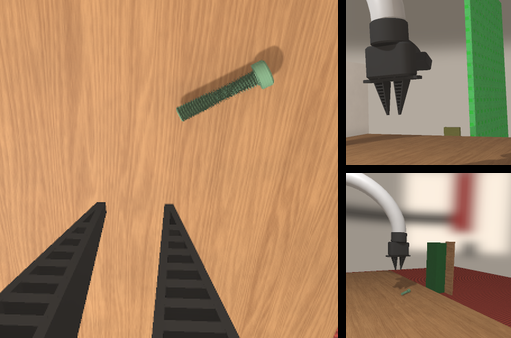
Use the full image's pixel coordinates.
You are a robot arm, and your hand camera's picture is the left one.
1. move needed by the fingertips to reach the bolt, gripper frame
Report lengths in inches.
right: 2 in, up: 0 in and forward: 4 in
